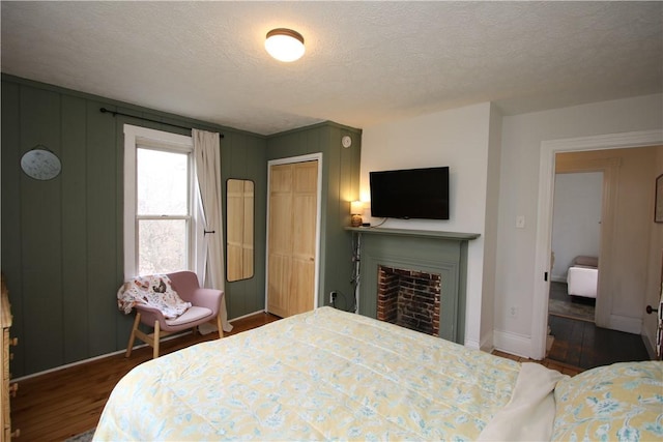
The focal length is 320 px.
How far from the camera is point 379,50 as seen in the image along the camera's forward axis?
6.51 feet

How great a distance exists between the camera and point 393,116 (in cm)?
340

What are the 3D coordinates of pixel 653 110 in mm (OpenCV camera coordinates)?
(2610, -899, 2619)

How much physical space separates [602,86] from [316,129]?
2.59 meters

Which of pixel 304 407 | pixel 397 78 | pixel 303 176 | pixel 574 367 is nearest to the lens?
pixel 304 407

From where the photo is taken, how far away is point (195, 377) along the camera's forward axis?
4.81 ft

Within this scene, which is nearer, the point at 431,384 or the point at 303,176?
the point at 431,384

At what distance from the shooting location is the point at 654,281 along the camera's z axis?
3.33 meters

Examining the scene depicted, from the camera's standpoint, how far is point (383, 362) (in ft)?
5.41

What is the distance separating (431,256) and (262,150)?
258 centimetres

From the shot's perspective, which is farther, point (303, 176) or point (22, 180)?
point (303, 176)

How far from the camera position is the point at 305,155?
3893mm

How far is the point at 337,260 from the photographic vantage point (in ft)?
12.5

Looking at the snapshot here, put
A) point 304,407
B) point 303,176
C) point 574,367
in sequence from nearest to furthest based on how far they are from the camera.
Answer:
point 304,407, point 574,367, point 303,176

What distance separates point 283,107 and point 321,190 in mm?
1021

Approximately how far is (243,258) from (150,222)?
1.21 meters

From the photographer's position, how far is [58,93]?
2.72 meters

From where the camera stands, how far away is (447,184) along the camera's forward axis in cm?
317

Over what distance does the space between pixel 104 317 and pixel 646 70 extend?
4815 millimetres

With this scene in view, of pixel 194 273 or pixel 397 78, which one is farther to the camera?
pixel 194 273

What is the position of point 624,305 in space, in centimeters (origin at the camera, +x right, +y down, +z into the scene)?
(348, 101, 384)

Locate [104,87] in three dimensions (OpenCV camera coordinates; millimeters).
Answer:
(-1908, -1122, 2709)

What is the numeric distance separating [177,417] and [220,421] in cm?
17
